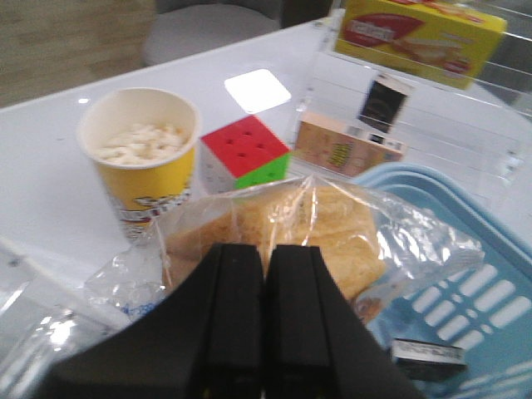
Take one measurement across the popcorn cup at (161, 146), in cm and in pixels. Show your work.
Physical size ≈ 11.0 cm
Edges: (101, 177), (199, 127)
Size in pixels = √((199 - 101)² + (177 - 127)²) = 110 px
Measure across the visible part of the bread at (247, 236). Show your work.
Physical size ≈ 7.7 cm
Edges: (172, 233), (377, 243)
Size in pixels = √((377 - 172)² + (243 - 233)²) = 205 px
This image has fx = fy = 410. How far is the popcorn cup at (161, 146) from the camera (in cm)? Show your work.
Distance from the camera = focal length · physical size / size in pixels = 410 · 11.0 / 110 = 41.0 cm
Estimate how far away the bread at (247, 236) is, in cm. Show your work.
Distance from the camera = focal length · physical size / size in pixels = 410 · 7.7 / 205 = 15.4 cm
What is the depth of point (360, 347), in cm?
7.5
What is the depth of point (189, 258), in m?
0.144
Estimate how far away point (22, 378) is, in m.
0.423
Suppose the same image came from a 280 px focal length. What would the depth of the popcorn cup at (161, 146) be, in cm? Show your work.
Distance from the camera = focal length · physical size / size in pixels = 280 · 11.0 / 110 = 28.0 cm
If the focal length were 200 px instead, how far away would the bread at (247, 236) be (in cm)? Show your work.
Distance from the camera = focal length · physical size / size in pixels = 200 · 7.7 / 205 = 7.5 cm
